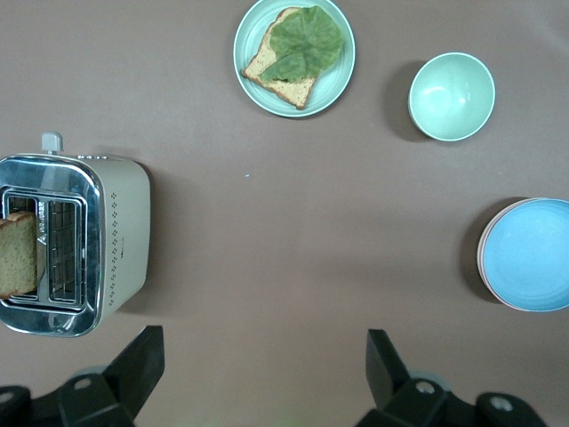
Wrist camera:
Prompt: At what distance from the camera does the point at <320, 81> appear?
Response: 57.9 cm.

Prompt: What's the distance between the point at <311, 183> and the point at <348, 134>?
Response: 10.7 cm.

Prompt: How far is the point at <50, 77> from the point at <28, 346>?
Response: 51.1 cm.

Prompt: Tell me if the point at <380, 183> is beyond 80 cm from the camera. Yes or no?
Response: No.

